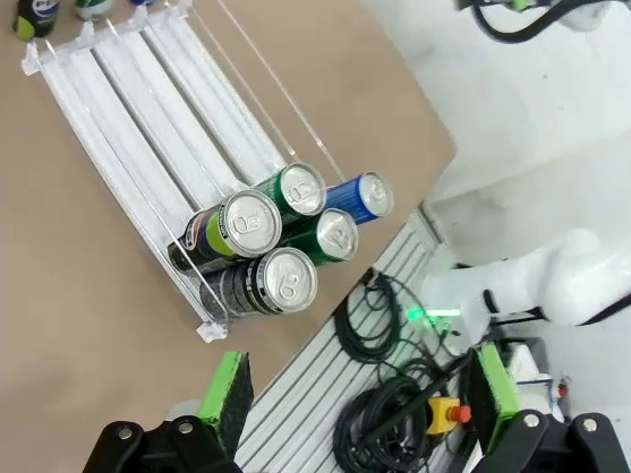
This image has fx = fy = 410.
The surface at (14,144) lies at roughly 13.0 inches from the camera.
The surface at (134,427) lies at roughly 3.6 inches from the camera.
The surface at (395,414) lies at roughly 27.4 inches from the camera.
